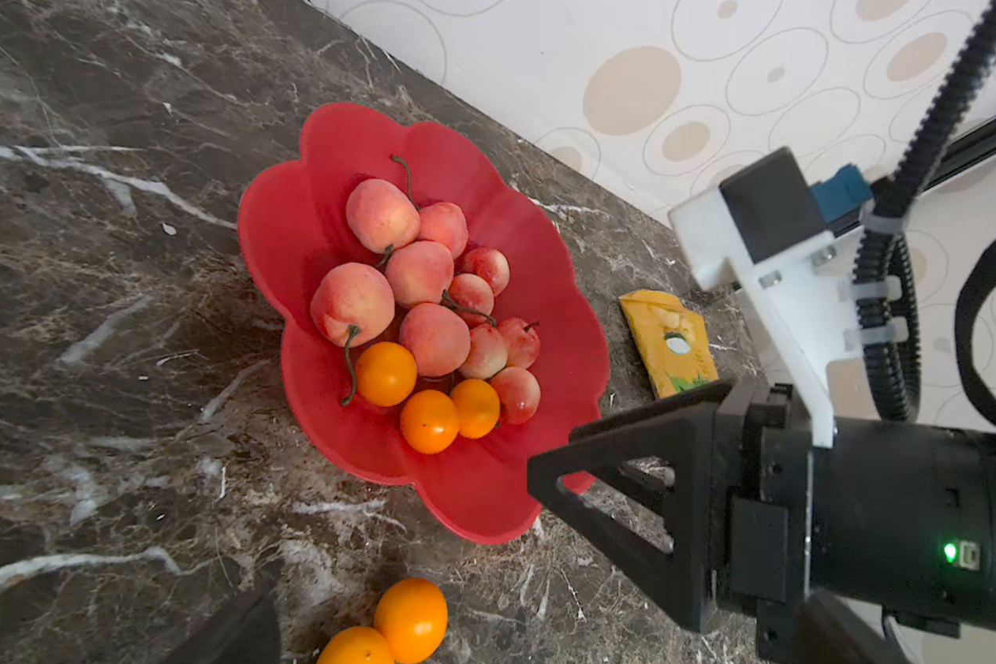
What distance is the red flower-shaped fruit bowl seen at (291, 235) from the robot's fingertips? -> Approx. 0.234 meters.
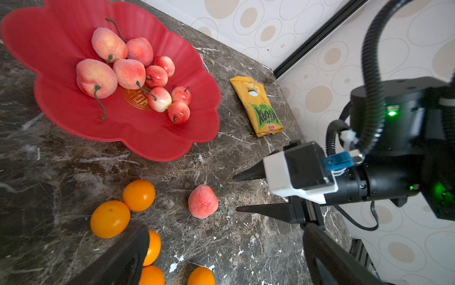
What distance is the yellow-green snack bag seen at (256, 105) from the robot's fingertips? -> Approx. 0.396 meters.
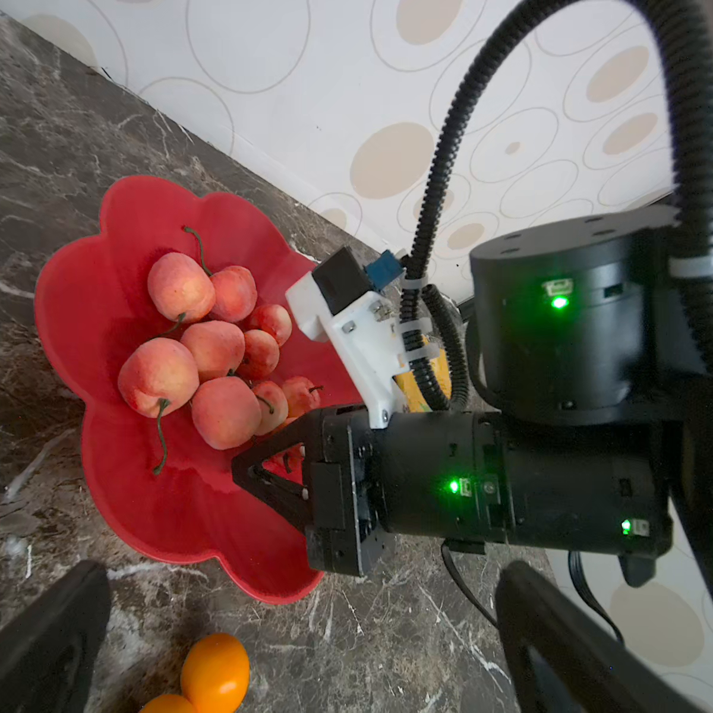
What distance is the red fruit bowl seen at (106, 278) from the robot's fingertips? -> Approx. 0.186 meters.
